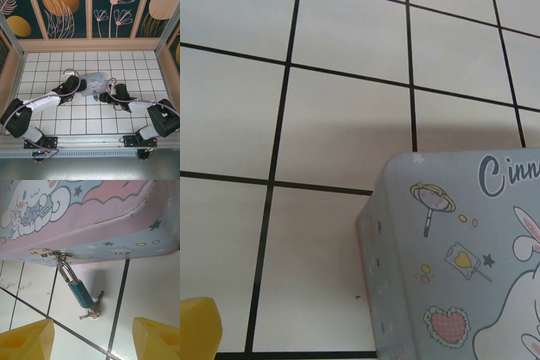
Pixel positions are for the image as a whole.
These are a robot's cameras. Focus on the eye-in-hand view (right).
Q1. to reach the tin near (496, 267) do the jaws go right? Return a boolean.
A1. true

